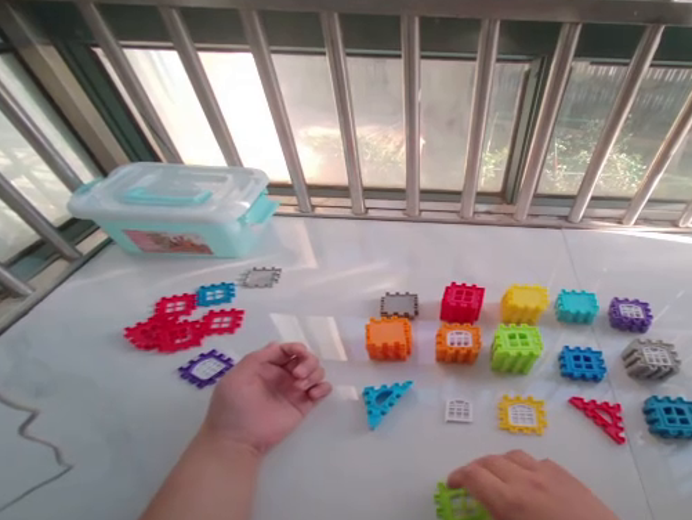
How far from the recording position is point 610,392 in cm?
45.2

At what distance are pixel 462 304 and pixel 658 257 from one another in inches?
21.96

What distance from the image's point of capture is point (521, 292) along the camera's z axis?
530 mm

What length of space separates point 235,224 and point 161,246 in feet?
0.443

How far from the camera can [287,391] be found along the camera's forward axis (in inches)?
19.23

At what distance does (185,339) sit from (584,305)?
0.526 m

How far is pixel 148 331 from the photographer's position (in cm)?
62.7

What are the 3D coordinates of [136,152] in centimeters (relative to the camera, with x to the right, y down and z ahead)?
(-35.4, -24.9, 86.7)

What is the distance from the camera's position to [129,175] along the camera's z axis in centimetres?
78.5

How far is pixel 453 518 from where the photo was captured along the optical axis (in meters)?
0.378

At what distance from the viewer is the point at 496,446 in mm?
424

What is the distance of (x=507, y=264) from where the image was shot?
805 mm

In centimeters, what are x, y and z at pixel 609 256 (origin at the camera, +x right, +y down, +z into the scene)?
(53.7, -1.0, 77.6)

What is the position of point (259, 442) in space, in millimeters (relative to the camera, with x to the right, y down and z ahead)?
(-78, 238, 449)

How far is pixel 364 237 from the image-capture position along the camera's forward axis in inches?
34.37
